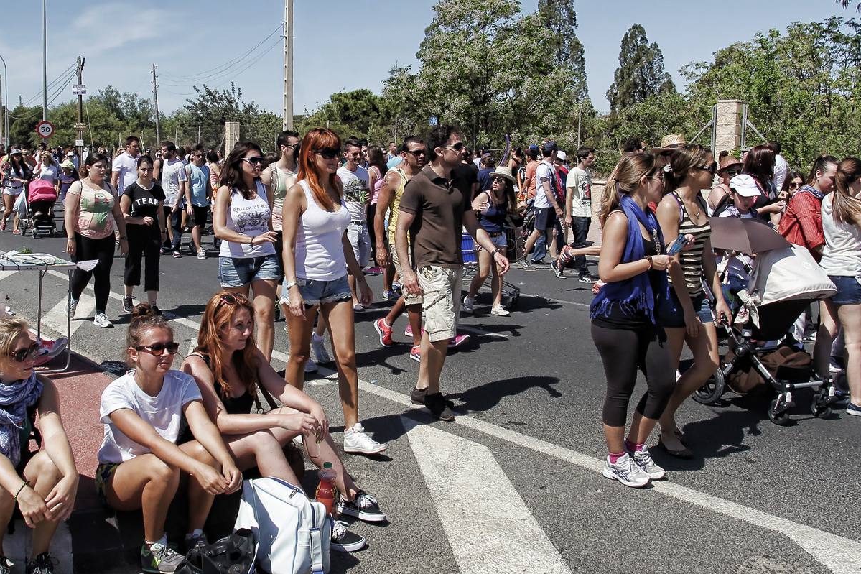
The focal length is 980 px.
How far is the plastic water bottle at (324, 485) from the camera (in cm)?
451.2
